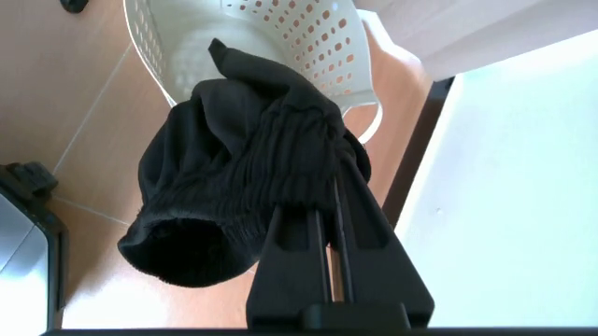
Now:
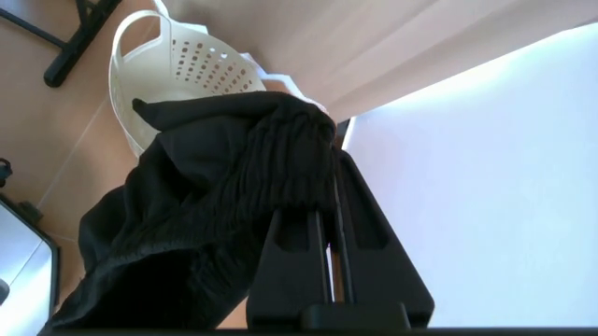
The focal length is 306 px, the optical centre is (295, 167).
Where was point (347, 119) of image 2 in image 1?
[450, 77]
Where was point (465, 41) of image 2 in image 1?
out of view
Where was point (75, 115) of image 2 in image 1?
[100, 51]
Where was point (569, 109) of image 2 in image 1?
out of view
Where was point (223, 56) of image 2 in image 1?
out of view
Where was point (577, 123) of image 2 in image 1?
out of view
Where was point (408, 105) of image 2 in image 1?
[568, 56]
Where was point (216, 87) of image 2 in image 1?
[281, 20]
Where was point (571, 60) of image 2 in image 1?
out of view
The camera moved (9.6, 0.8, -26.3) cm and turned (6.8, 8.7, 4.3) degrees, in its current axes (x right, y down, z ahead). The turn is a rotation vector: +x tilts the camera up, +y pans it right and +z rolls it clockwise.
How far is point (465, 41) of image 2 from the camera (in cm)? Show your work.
In image 1: out of view, so can't triangulate
Estimated depth ≈ 81.7 cm
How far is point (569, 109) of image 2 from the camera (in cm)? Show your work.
In image 1: out of view, so can't triangulate
Estimated depth ≈ 61.7 cm
